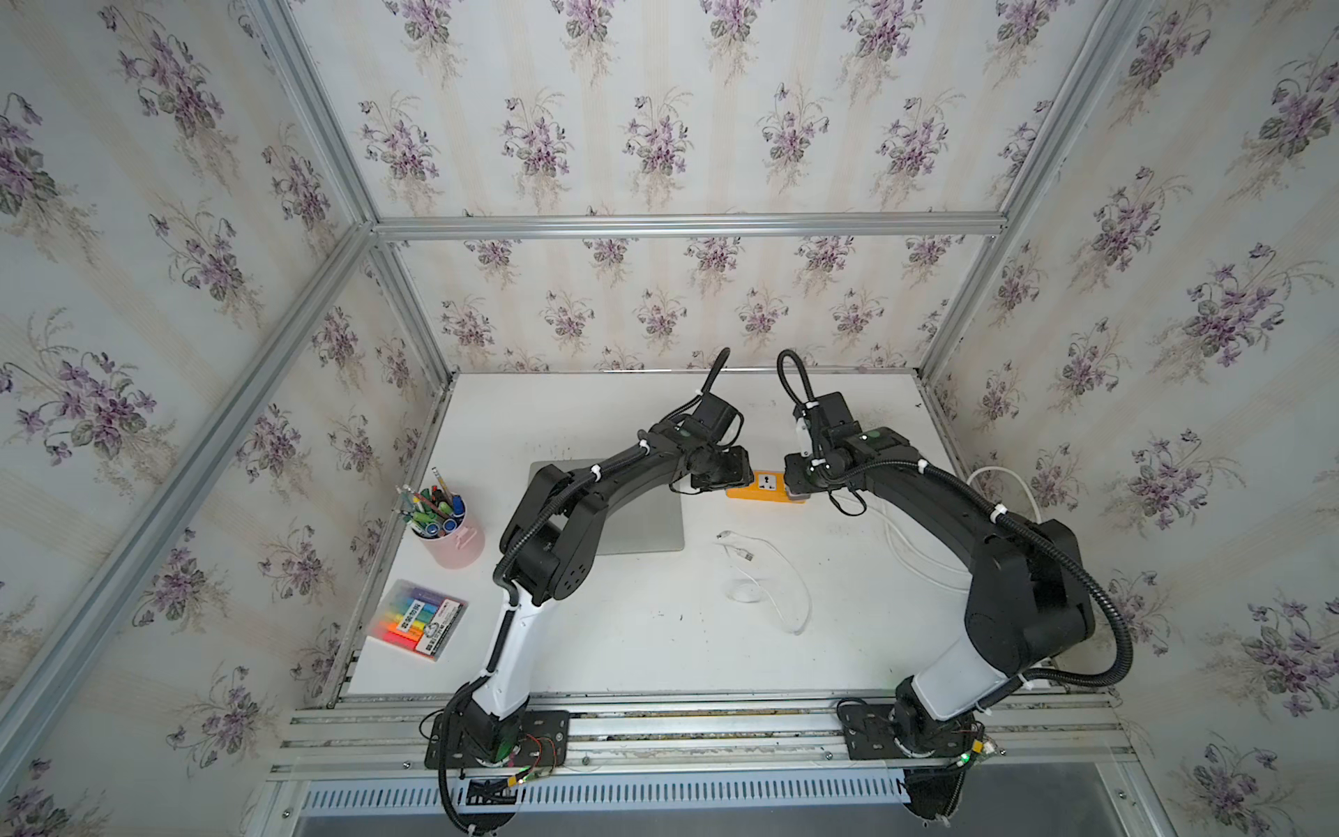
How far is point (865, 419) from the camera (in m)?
1.132
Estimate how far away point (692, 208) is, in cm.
98.2
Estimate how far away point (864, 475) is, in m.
0.632
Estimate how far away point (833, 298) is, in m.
1.122
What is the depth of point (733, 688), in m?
0.786
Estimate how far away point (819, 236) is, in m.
1.031
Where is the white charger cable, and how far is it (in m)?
(752, 556), 0.923 m
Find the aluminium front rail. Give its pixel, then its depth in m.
(611, 734), 0.753 m
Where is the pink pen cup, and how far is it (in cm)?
(439, 517), 83.8 cm
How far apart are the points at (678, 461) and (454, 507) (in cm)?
43.1
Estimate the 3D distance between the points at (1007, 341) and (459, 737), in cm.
117.3
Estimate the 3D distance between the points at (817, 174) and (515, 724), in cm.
100.2
